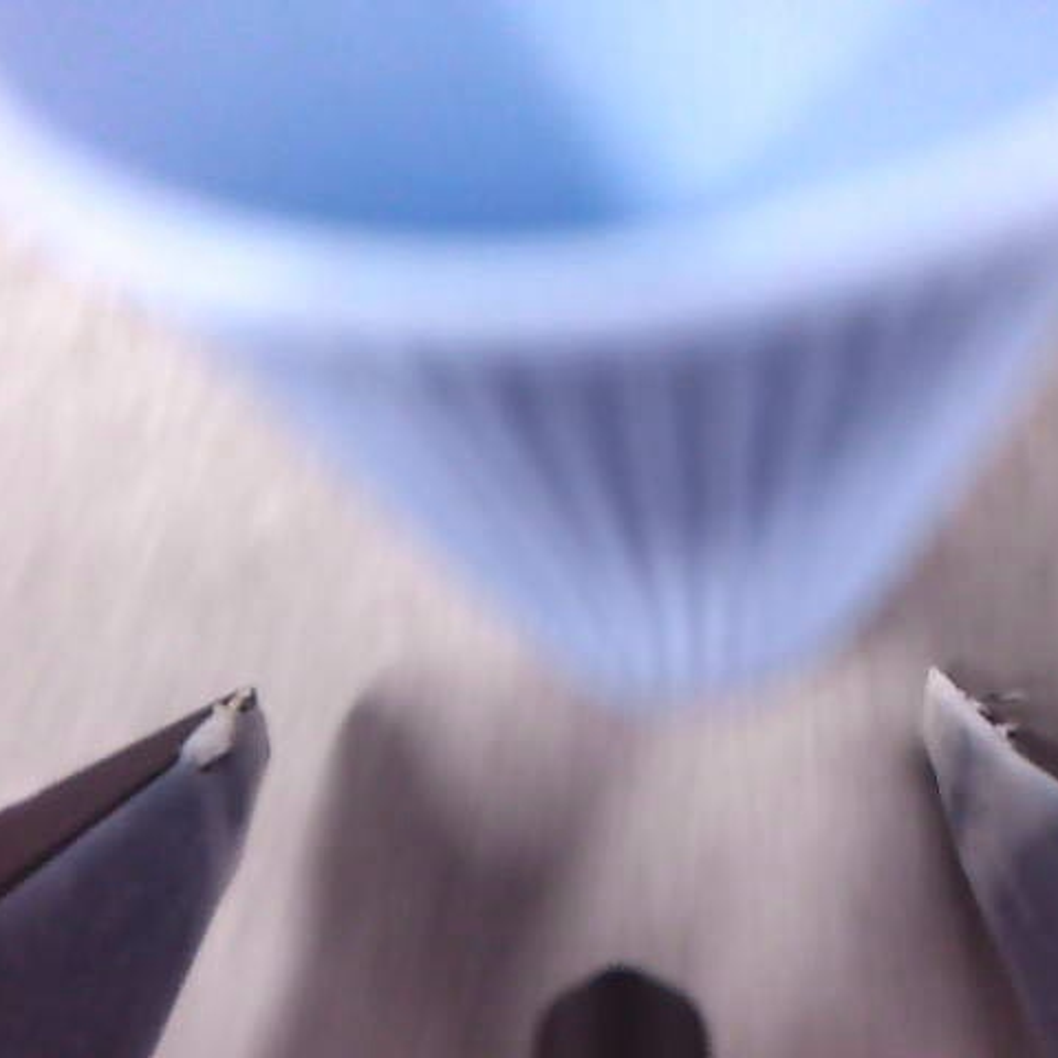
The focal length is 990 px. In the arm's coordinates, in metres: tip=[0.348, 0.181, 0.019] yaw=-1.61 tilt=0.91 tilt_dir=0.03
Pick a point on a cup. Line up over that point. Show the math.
Cup: pixel (633, 422)
Where the gripper would land: (605, 717)
Gap right in the image ≈ 0.009 m
Gap up in the image ≈ -0.013 m (measured parallel to the ground, though from here the point appears above the landing spot)
Image right, in the arm's axes = (cos(yaw), sin(yaw)) = (cos(-1.61), sin(-1.61)) = (-0.039, -0.999)
Image up, in the arm's axes = (-sin(yaw), cos(yaw)) = (0.999, -0.039)
Move = gap right × image right + gap up × image up = 0.009 × (-0.039, -0.999) + (-0.013) × (0.999, -0.039) = (-0.013, -0.008) m
Target = tip + move = (0.348, 0.181) + (-0.013, -0.008) = (0.335, 0.173) m
Length of the move = √((-0.013)² + (-0.008)²) = 0.015 m
Lined up to begin with (within 0.02 m)? 0.015 < 0.02, so yes
